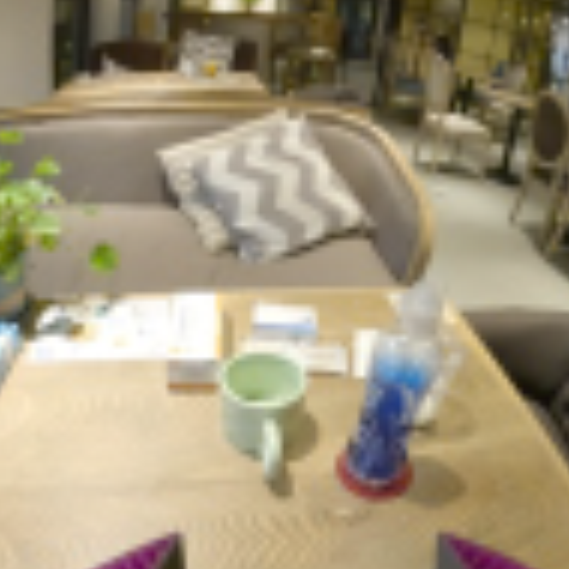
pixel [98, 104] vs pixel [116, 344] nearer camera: Pixel [116, 344]
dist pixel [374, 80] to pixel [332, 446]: 631.3 cm
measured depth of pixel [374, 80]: 618.0 cm
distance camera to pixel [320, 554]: 47.4 cm
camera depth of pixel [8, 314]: 72.7 cm
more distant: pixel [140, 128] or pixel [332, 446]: Pixel [140, 128]
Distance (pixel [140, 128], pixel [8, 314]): 103.9 cm
